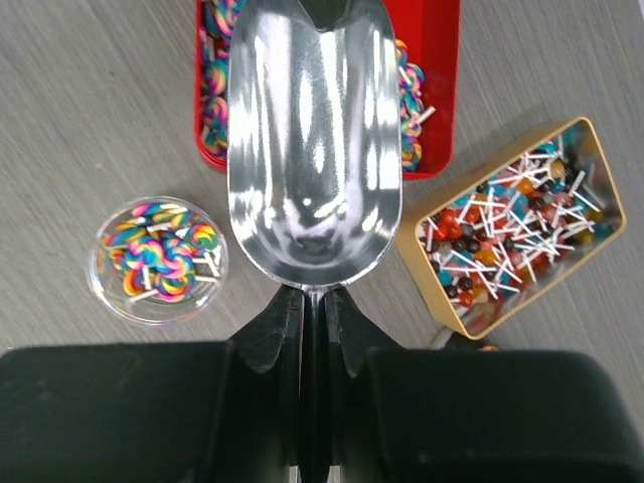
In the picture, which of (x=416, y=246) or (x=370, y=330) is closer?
(x=370, y=330)

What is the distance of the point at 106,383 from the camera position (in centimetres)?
3.2

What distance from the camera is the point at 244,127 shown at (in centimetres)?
12.1

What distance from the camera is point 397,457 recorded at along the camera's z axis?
1.31 inches

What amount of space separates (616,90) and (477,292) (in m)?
0.259

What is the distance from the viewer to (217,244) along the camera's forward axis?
294 mm

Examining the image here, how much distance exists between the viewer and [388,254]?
13.67 inches

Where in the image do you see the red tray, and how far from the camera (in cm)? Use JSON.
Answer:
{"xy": [443, 91], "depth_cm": 30.2}

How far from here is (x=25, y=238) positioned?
10.79 inches

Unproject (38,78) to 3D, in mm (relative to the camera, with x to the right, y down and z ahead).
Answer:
(-196, -111, 268)

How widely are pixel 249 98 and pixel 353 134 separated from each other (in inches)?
1.34

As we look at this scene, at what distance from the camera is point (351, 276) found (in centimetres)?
12.4

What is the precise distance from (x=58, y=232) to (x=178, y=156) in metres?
0.100

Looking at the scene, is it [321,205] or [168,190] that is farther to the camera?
[168,190]

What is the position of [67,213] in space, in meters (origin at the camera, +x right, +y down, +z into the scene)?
(-0.183, -0.020, 0.280)

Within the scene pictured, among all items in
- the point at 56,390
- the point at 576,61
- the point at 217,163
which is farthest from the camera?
the point at 576,61

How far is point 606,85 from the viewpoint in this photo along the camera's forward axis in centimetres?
39.4

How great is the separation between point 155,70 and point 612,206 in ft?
1.328
